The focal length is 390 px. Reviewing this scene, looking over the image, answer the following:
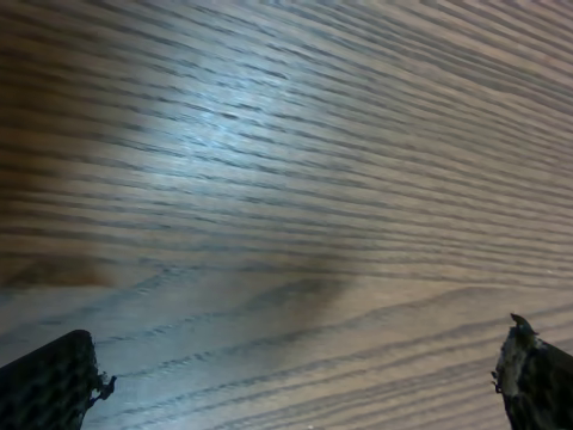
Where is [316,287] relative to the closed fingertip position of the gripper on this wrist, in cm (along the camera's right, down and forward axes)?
(1.2, -0.8, 4.4)

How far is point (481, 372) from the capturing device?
7.42 inches

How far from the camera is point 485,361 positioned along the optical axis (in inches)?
7.36

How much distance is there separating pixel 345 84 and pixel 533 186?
104 millimetres

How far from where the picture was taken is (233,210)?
4.73 inches

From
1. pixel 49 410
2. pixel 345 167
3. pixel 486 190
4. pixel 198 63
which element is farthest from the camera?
pixel 486 190

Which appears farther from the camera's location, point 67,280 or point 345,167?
point 345,167

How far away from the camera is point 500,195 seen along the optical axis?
0.533ft

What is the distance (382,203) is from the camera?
141mm

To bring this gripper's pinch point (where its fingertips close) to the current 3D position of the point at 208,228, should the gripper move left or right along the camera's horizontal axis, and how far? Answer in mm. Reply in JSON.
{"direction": "left", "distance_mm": 23}

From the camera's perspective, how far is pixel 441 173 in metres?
0.148

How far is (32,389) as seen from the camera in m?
0.075

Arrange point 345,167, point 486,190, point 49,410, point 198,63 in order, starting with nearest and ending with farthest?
point 49,410, point 198,63, point 345,167, point 486,190

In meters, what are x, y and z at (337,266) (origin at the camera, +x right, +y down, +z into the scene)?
(0.018, 0.019, 0.140)

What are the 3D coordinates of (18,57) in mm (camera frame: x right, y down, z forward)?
(-63, -37, 91)

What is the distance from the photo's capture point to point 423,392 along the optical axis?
0.176 m

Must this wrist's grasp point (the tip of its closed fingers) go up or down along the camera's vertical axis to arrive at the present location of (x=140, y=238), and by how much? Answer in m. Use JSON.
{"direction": "up", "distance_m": 0.027}

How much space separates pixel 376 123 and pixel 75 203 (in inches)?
3.76

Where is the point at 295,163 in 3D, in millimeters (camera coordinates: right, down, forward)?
(3, -17, 124)

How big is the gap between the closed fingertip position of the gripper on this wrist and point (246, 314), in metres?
0.038

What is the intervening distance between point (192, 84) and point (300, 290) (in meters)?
0.076

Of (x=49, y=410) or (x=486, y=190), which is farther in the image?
(x=486, y=190)

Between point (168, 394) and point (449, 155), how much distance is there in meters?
0.131

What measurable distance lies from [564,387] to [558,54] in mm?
143

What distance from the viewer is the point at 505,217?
0.549ft

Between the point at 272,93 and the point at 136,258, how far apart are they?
63mm

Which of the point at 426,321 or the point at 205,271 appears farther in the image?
the point at 426,321
